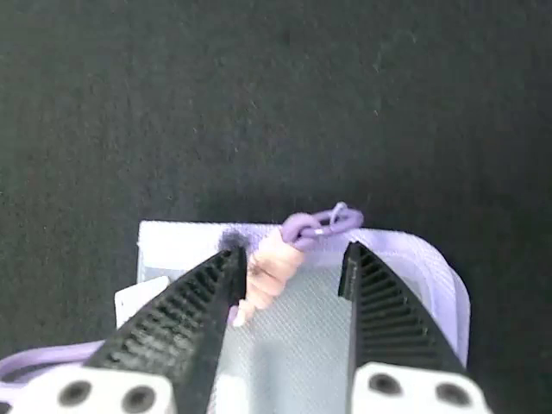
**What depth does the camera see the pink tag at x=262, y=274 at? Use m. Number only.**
0.140

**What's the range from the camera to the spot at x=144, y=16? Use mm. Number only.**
201

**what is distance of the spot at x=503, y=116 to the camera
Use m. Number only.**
0.145

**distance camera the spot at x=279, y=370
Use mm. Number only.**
150

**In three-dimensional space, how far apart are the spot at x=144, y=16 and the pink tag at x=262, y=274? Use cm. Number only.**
14.9

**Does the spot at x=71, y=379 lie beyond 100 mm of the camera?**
No

